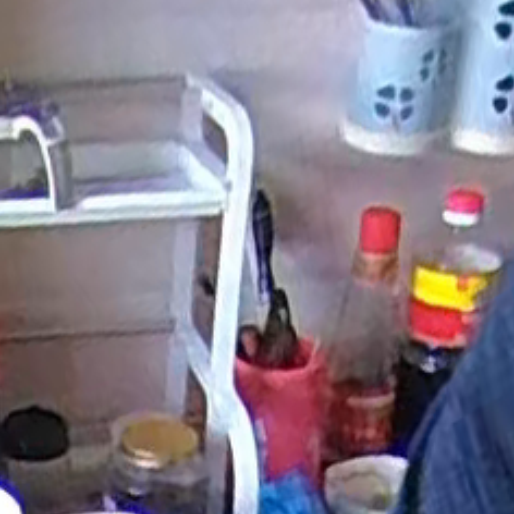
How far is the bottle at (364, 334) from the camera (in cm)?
119.5
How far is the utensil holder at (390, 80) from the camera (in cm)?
109.9
